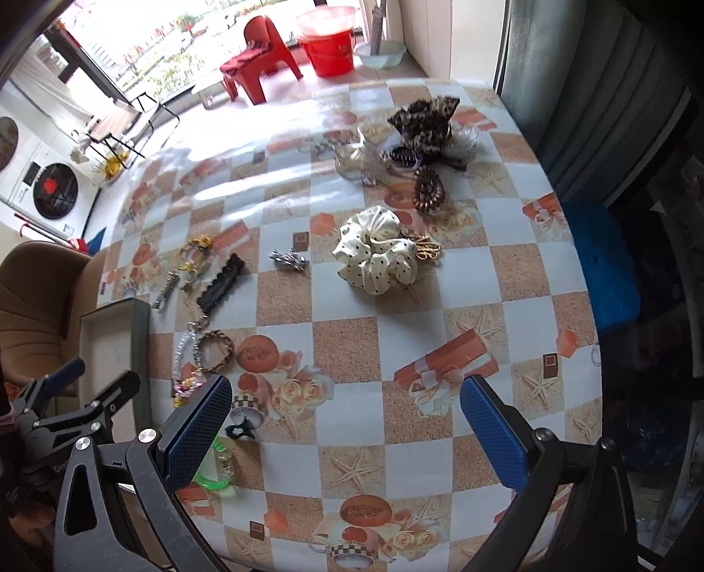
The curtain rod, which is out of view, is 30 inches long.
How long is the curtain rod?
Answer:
The curtain rod is 30 inches long.
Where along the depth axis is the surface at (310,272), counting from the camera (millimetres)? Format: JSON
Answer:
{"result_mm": 294}
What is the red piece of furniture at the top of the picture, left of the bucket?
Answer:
A small red plastic chair
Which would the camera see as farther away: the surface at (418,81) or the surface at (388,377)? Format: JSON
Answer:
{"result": "surface at (418,81)"}
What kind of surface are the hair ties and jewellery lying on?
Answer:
A table with a checked, patterned tablecloth
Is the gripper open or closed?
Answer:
It is open
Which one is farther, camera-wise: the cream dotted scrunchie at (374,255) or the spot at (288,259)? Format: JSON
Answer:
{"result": "spot at (288,259)"}
